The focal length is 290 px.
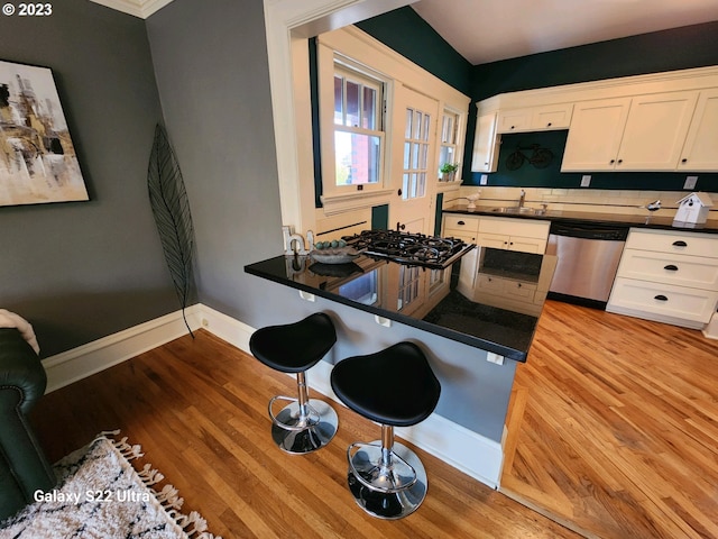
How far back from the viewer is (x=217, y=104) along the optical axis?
181 cm

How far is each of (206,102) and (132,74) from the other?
65cm

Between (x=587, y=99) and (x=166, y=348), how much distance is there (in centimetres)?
460

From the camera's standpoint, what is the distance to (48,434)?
5.23 feet

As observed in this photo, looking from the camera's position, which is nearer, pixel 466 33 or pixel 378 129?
pixel 378 129

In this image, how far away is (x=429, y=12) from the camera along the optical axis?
2420mm

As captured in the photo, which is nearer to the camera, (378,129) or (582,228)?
(378,129)

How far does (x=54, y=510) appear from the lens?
1.22 m

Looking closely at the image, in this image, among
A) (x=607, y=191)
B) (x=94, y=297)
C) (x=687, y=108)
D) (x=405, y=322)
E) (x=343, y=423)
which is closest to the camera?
(x=405, y=322)

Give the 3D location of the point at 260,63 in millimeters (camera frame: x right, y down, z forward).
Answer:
(-522, -1095, 1539)

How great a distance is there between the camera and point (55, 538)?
112 centimetres

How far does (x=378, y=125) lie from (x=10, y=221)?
7.95ft

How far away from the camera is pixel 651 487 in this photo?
52.3 inches

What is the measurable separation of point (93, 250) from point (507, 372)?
8.52 ft

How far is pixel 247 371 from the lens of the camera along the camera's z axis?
2.09 m

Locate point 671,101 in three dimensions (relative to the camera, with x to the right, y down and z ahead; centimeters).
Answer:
(281, -151, 261)

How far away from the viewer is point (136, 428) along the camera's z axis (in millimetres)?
1630

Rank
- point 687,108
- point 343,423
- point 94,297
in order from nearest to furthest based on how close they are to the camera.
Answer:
point 343,423, point 94,297, point 687,108

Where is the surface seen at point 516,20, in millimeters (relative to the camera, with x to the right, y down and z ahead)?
(1388, -2188, 2547)

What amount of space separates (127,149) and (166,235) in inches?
25.3

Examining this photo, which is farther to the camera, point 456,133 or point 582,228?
point 456,133

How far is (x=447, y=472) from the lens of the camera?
4.57 ft

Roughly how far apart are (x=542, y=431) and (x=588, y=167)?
2833 mm
